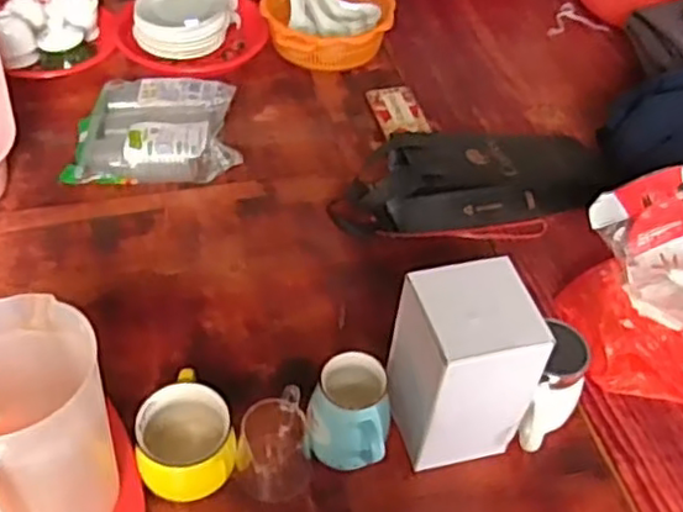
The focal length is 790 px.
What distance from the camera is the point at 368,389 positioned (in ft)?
2.515

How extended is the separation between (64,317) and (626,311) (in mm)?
611

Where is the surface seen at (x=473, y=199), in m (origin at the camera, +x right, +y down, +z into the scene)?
(0.174, -0.075, 1.038)

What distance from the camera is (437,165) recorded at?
100.5cm

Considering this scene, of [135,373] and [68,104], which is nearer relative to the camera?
[135,373]

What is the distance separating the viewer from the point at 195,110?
1095 millimetres

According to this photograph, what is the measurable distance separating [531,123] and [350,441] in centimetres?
66.6

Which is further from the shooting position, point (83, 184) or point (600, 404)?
point (83, 184)

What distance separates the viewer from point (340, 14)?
1.322 m

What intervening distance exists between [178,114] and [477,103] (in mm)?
479

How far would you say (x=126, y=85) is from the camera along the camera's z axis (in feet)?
3.789

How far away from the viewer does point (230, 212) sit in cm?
105.0

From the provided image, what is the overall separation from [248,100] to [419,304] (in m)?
0.630

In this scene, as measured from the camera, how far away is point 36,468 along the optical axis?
2.007 ft

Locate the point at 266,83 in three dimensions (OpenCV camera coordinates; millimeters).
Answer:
(-122, -280, 1268)

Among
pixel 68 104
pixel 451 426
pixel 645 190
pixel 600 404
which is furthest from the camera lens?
pixel 68 104

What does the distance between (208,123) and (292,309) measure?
11.93 inches

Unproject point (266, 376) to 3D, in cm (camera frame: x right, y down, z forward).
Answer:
(-8.3, 13.4, 87.4)

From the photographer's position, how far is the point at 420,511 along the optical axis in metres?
0.789

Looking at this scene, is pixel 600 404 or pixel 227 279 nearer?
pixel 600 404

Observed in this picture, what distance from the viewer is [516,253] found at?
1021 millimetres

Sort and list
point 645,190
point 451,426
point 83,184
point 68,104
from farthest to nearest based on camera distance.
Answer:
point 68,104
point 83,184
point 645,190
point 451,426

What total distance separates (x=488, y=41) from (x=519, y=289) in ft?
2.578
